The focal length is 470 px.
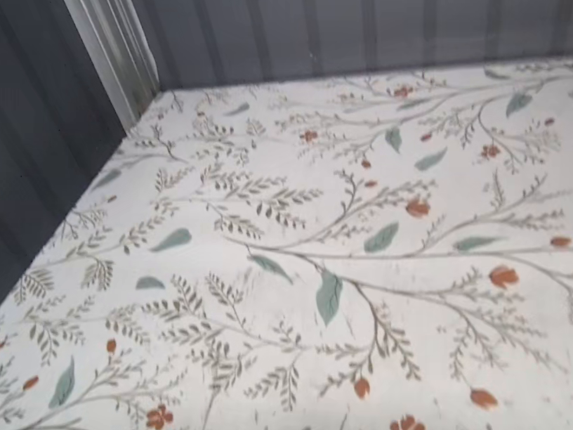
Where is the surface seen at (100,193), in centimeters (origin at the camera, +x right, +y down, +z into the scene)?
(-15.8, -1.4, 41.1)

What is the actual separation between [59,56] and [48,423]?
0.352m

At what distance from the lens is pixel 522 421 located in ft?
0.658

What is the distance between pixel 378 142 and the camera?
38.2cm

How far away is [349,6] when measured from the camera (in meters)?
0.482

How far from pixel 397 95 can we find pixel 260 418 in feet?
0.973

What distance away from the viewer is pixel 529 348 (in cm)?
22.6

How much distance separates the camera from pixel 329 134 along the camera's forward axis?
403 mm

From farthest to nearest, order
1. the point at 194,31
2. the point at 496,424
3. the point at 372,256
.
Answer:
1. the point at 194,31
2. the point at 372,256
3. the point at 496,424

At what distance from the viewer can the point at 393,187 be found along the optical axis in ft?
1.107

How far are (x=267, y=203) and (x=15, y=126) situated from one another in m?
0.244

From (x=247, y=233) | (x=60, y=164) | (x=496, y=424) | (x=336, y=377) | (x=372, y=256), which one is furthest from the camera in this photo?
(x=60, y=164)

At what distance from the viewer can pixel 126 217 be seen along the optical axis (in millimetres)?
378

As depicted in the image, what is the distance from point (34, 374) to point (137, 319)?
67 millimetres

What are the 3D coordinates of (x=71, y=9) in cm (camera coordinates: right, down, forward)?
(-21.2, -18.5, 50.1)

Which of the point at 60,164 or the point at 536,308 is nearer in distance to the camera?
the point at 536,308

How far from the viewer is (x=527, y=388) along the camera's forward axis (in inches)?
8.34

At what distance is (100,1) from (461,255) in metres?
0.435

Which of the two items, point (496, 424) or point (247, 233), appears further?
point (247, 233)

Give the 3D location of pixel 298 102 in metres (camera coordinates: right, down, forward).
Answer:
(0.011, -0.092, 0.453)

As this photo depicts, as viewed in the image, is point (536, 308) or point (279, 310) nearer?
point (536, 308)

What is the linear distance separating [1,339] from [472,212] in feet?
1.042

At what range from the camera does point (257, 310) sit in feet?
0.917
